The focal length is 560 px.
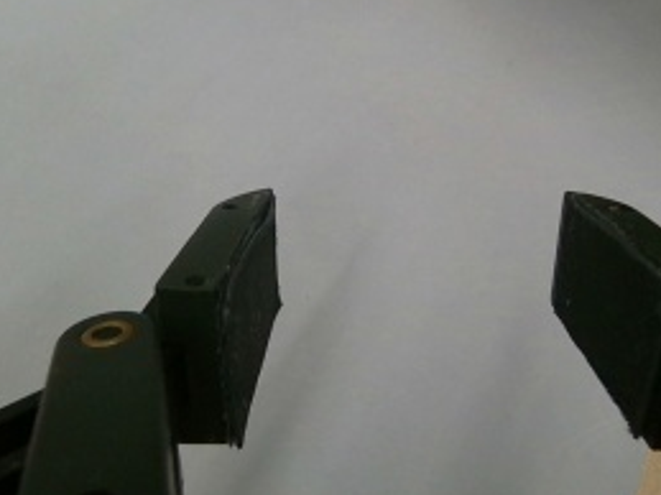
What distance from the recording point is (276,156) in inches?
7.26

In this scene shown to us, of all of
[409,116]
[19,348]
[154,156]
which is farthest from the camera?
[409,116]

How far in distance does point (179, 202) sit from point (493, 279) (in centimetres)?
10.4

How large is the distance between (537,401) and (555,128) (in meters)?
0.105

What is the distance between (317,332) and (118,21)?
0.128 meters

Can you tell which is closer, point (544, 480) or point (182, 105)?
point (544, 480)

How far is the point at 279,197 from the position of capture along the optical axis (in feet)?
0.589

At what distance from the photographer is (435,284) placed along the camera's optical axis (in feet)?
0.582

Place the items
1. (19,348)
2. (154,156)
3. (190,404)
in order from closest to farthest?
(190,404), (19,348), (154,156)

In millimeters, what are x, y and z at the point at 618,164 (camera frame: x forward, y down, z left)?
(208, -32, -112)

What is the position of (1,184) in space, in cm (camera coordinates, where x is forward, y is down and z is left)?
(16.6, -1.8, 9.6)

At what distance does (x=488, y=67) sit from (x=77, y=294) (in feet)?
0.550

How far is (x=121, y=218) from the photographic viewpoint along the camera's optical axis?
16.9 cm

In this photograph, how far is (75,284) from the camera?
0.525 feet

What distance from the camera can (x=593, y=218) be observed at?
3.63 inches

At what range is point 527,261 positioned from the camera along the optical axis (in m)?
0.186

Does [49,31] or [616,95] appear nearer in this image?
[49,31]

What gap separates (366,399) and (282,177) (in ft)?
0.245

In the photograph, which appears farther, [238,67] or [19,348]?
[238,67]

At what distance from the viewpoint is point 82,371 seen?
0.066 m

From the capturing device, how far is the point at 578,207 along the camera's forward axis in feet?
0.316

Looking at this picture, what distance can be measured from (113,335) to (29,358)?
94 millimetres

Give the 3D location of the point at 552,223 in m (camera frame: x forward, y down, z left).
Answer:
(0.193, -0.009, -0.079)
